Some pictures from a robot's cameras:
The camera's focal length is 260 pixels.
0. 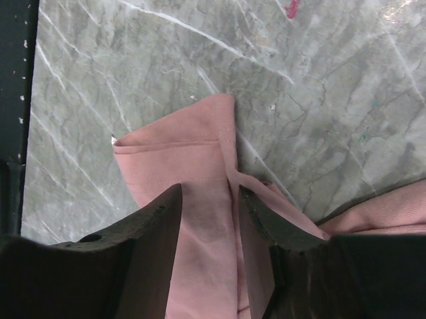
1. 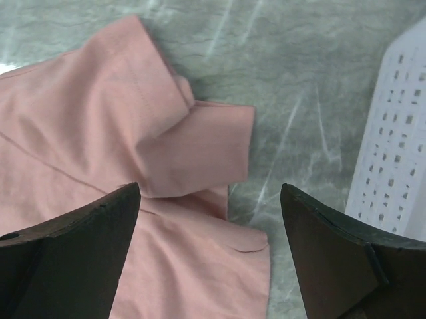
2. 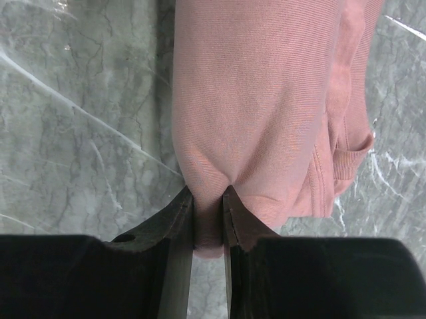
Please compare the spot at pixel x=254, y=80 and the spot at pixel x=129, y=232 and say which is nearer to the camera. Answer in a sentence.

The spot at pixel x=129, y=232 is in front.

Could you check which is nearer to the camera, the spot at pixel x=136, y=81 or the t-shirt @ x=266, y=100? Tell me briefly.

The t-shirt @ x=266, y=100, it seems.

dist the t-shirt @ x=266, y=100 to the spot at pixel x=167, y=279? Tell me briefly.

Estimated: 3.5 inches.

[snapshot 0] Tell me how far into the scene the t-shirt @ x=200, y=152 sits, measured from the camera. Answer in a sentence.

It's about 5.9 inches away.

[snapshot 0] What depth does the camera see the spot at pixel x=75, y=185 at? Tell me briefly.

Looks like 8.4 inches.

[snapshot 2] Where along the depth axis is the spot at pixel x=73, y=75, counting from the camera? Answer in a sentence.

The spot at pixel x=73, y=75 sits about 5.5 inches away.

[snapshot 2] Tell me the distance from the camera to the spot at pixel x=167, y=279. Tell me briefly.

Somewhere near 2.5 inches.

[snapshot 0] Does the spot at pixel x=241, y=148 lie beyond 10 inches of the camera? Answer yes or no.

No.

